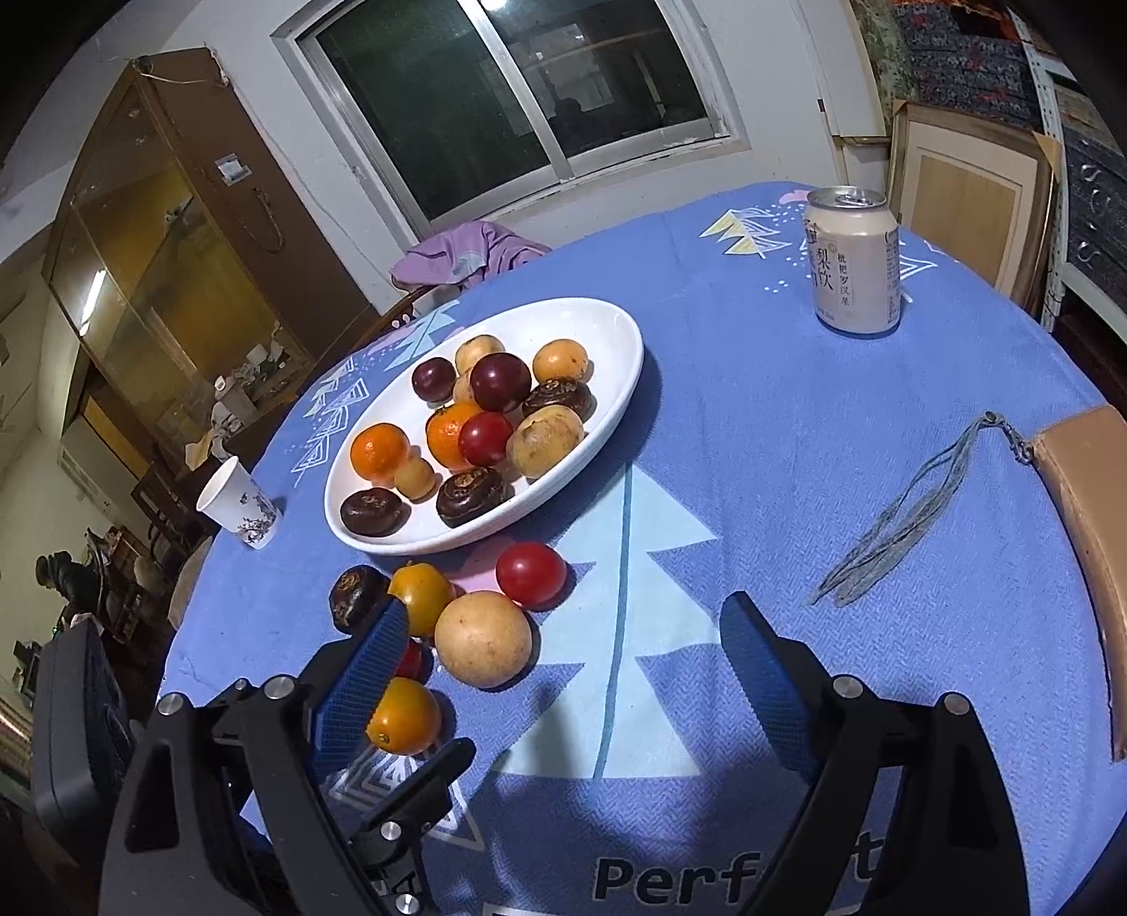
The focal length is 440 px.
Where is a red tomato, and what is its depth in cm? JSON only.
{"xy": [530, 571], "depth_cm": 18.9}
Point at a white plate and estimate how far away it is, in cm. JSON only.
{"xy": [600, 325], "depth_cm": 31.1}
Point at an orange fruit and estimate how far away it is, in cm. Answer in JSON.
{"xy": [405, 723], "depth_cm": 15.5}
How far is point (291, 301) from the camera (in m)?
1.029
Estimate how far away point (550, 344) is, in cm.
29.0
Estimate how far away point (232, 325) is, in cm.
111.1
